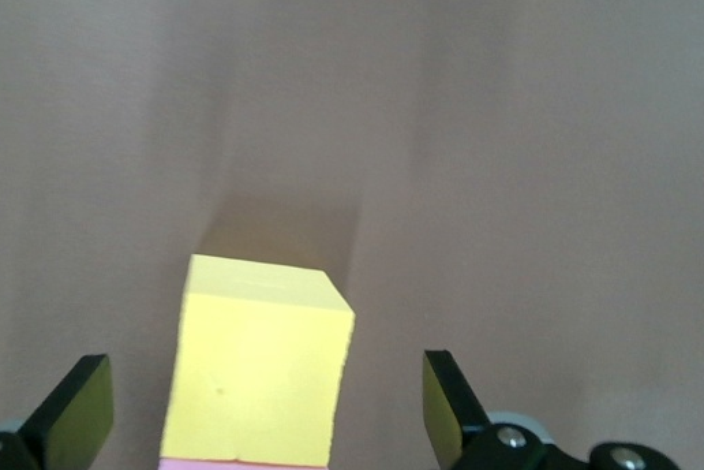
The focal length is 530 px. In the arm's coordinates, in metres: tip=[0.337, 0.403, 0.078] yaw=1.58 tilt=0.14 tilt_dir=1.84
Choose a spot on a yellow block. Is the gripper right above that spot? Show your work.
Yellow block: at (266, 329)
Spot straight below the gripper: (261, 329)
Error right in the image ≈ 0.002 m
Error up in the image ≈ 0.000 m
Image right, in the arm's axes = (cos(yaw), sin(yaw)) = (cos(1.58), sin(1.58)) = (-0.009, 1.000)
Image up, in the arm's axes = (-sin(yaw), cos(yaw)) = (-1.000, -0.009)
Move = error right · image right + error up · image up = 0.002 · (-0.009, 1.000) + 0.000 · (-1.000, -0.009) = (0.000, 0.002) m
New position = tip + move = (0.337, 0.403) + (0.000, 0.002) = (0.337, 0.405) m
Distance to move = √(0.000² + 0.002²) = 0.002 m
Lined up (within 0.02 m)? 0.002 < 0.02, so yes
